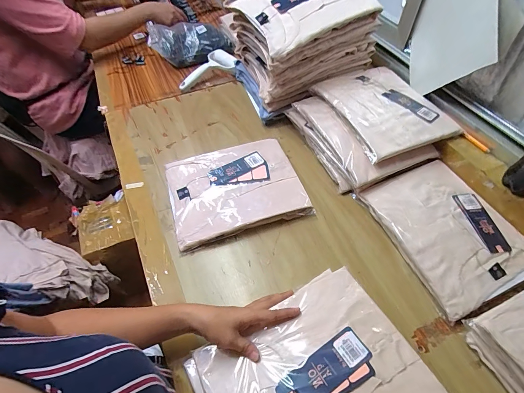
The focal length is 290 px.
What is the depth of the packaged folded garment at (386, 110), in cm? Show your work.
Edges: (311, 88), (462, 132)
True size ~ 33.1 cm
Size in pixels = sqrt((462 - 311)**2 + (132 - 88)**2) = 157 px
Distance = focal length * true size / size in pixels = 290 * 33.1 / 157 = 61.1 cm
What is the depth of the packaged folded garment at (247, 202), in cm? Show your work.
Edges: (171, 212), (297, 174)
True size ~ 26.0 cm
Size in pixels = sqrt((297 - 171)**2 + (212 - 174)**2) = 132 px
Distance = focal length * true size / size in pixels = 290 * 26.0 / 132 = 57.1 cm
